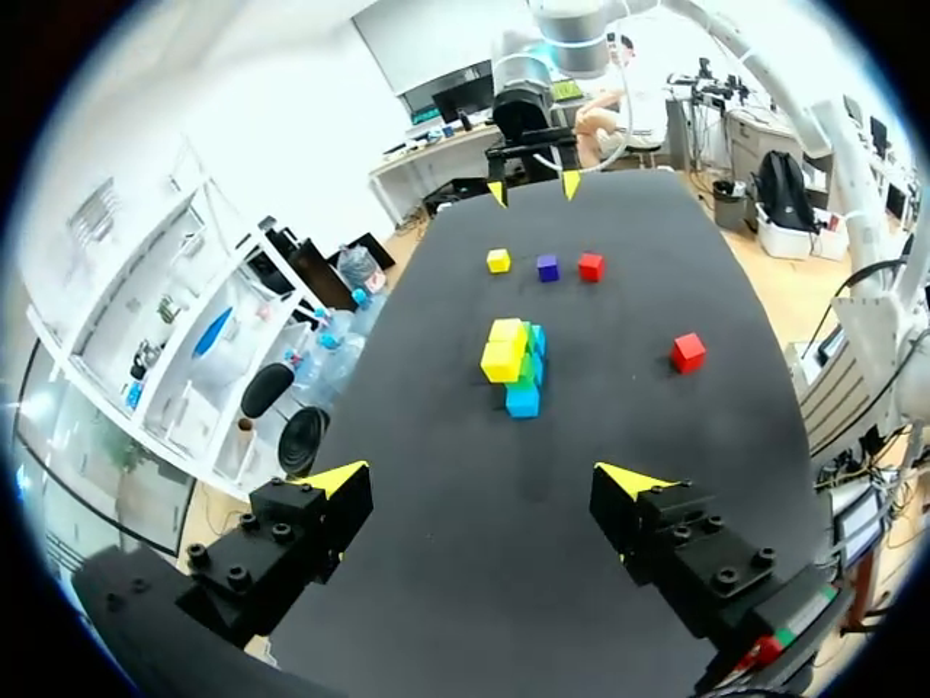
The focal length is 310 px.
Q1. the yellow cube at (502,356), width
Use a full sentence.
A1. The yellow cube at (502,356) measures 1.5in across.

